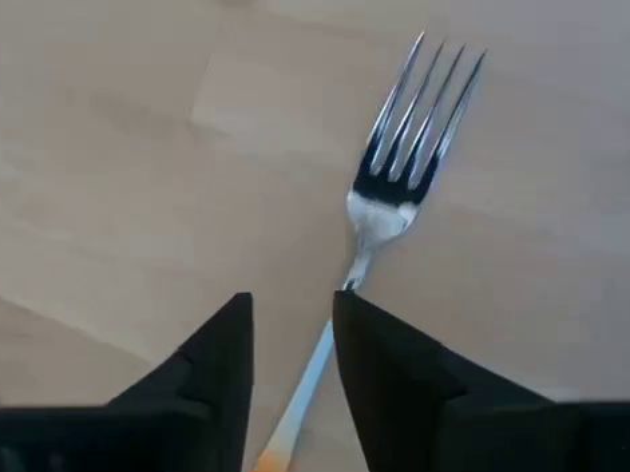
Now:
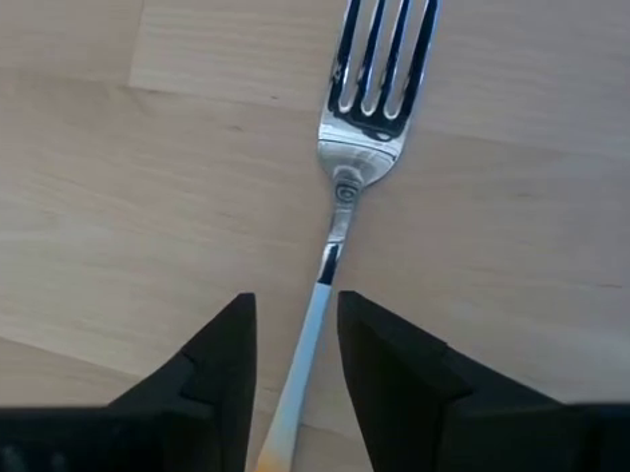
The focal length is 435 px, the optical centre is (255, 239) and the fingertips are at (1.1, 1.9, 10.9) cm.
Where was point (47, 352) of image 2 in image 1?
[92, 339]
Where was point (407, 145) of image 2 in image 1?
[422, 212]
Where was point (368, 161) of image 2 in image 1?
[387, 221]
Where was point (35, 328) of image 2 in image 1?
[84, 317]
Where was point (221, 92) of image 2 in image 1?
[270, 140]
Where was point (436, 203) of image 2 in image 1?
[440, 265]
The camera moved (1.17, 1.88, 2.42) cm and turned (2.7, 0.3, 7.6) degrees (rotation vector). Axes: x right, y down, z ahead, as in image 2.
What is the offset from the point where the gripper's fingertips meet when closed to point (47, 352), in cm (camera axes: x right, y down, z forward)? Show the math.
Same point in image 1: (92, 339)
Lens distortion: small
With the camera's turn undone = (92, 339) rotated by (-2.7, -0.3, -7.6) degrees = (103, 382)
Disparity in x = 103 - 47 = 56 px
Pixels from centre = 103 - 255 = -152 px
Depth = (focal length × move right - pixels from centre × move ahead) / disparity = (435 × 1.17 - (-152) × 2.42) / 56 = (508.95 - (-367.84)) / 56 = 876.79 / 56 = 15.7 cm
Right of the camera = (x - centre x) × depth / focal length = (47 - 255) × 15.7 / 435 = -7.5 cm
Down from the camera = (y - centre y) × depth / focal length = (352 - 239) × 15.7 / 435 = 4.1 cm
From the fingertips = (right, down, depth) - fingertips = (-7.5, 4.1, 15.7) - (1.1, 1.9, 10.9) = (-8.6, 2.2, 4.8) cm
Between the fingers? no
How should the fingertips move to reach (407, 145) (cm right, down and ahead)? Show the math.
Same point in image 1: (422, 212)
Lens distortion: small
With the camera's turn undone = (422, 212) rotated by (-2.7, -0.3, -7.6) degrees = (415, 211)
Disparity in y = 211 - 145 = 66 px
Pixels from centre = 211 - 239 = -28 px
Depth = (focal length × move down - pixels from centre × move ahead) / disparity = (435 × 1.88 - (-28) × 2.42) / 66 = (817.8 - (-67.76)) / 66 = 885.56 / 66 = 13.4 cm
Right of the camera = (x - centre x) × depth / focal length = (407 - 255) × 13.4 / 435 = 4.7 cm
Down from the camera = (y - centre y) × depth / focal length = (145 - 239) × 13.4 / 435 = -2.9 cm
From the fingertips = (right, down, depth) - fingertips = (4.7, -2.9, 13.4) - (1.1, 1.9, 10.9) = (3.6, -4.8, 2.5) cm
Between the fingers? no
